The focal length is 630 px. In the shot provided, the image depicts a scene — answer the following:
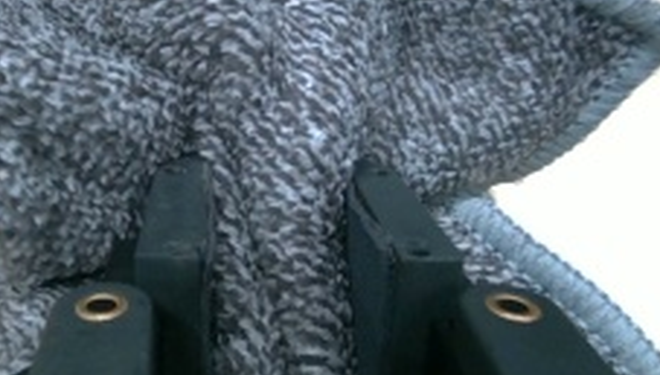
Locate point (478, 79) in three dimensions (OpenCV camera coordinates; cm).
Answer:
(2.5, -1.9, 11.3)

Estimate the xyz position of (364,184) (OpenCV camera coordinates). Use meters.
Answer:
(0.005, 0.000, 0.094)

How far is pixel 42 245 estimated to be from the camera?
0.275ft

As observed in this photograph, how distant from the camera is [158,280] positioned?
7.3cm

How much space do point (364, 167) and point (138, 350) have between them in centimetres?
4.8

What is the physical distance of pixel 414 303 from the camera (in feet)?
0.259

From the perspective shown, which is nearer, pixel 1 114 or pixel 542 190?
pixel 1 114

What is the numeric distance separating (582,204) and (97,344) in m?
0.230

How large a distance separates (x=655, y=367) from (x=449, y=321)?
44mm

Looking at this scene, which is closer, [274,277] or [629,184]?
[274,277]

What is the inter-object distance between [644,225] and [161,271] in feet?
0.757

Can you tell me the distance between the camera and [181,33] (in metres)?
0.092

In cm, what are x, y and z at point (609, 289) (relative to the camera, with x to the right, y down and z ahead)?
(9.5, 3.5, 24.2)

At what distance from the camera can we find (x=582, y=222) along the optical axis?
0.255 metres

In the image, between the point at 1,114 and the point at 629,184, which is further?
the point at 629,184

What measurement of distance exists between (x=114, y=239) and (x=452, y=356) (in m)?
0.048

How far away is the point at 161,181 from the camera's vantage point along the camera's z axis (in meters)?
0.088

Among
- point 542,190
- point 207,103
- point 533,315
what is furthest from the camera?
point 542,190

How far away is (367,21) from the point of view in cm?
10.5

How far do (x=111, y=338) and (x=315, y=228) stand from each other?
0.036 metres

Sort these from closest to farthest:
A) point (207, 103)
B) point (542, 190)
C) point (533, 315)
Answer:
1. point (533, 315)
2. point (207, 103)
3. point (542, 190)

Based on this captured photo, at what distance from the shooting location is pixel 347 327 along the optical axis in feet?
0.295

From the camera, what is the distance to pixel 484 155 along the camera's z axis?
0.115 metres
